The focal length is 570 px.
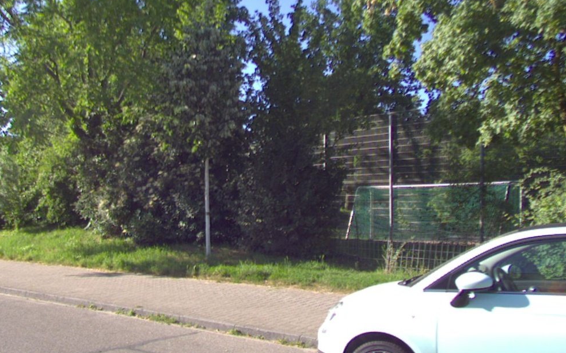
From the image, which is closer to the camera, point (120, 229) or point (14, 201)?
point (120, 229)

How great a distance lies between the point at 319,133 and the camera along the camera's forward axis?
13397 mm

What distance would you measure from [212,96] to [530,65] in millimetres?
6046

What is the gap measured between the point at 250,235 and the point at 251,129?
11.5ft

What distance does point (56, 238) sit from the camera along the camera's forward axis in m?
18.3

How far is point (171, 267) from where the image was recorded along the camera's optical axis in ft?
41.5

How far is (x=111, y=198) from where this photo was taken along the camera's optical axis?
1620 cm

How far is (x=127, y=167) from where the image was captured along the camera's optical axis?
16.3 meters

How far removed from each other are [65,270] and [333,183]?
7.01 meters

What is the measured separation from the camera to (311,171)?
13824mm

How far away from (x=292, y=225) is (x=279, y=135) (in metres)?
2.21

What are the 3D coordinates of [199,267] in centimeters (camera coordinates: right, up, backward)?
(-179, -192, -1230)

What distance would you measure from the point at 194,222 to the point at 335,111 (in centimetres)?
462

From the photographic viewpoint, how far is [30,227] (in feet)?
72.3

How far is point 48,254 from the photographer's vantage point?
647 inches

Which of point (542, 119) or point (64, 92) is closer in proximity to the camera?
point (542, 119)

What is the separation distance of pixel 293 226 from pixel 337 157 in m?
1.77

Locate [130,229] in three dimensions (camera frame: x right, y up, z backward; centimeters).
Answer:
(-433, -145, -1597)

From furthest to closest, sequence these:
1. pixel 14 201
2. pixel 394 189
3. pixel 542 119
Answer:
pixel 14 201 > pixel 394 189 > pixel 542 119

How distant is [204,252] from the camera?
1403 centimetres

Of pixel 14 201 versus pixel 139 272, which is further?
pixel 14 201

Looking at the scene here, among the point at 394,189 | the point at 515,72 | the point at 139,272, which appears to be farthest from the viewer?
the point at 394,189

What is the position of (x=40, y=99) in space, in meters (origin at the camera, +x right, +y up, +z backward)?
(-6.67, 2.12, -15.10)
